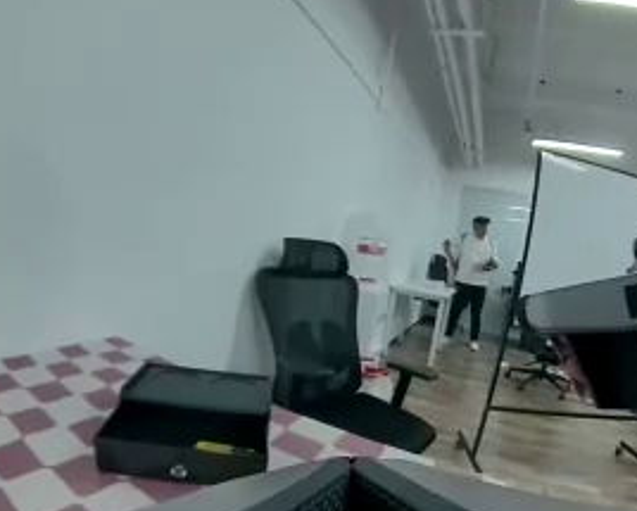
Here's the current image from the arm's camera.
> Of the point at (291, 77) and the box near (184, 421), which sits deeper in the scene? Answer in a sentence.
The farther one is the point at (291, 77).
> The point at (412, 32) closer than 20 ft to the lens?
Yep
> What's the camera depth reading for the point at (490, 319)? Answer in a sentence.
It's roughly 14 ft from the lens.
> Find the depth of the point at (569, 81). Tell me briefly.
About 11 ft from the camera.
